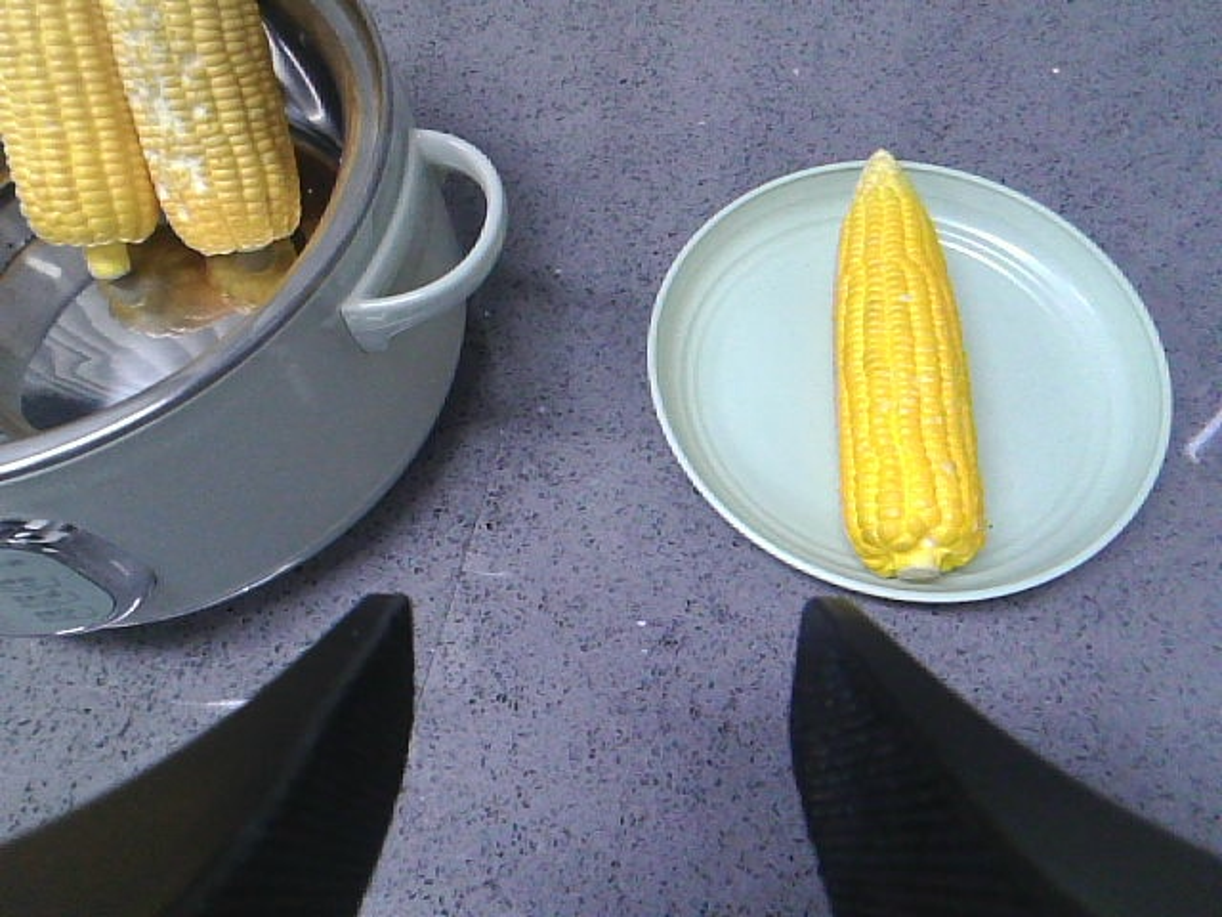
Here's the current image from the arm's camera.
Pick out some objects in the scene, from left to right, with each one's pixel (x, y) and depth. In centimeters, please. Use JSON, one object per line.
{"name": "yellow corn cob", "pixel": [73, 151], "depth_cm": 33.0}
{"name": "gray metal pot", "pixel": [147, 474], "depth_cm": 26.3}
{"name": "yellow corn cob", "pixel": [205, 98], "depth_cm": 32.1}
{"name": "yellow corn cob", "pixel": [913, 493], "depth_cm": 32.0}
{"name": "light green plate", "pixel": [1072, 384], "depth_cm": 37.8}

